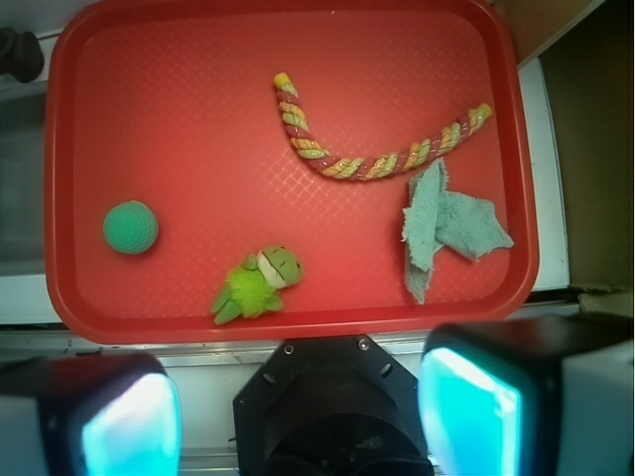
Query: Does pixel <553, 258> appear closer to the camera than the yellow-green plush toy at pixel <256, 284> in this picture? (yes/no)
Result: no
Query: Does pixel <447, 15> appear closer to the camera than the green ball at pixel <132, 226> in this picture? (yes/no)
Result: no
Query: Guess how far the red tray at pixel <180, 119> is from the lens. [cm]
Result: 27.3 centimetres
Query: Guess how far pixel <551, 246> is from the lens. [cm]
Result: 27.8 centimetres
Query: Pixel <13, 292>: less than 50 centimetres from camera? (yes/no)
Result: yes
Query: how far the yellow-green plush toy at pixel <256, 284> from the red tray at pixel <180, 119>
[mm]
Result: 155 millimetres
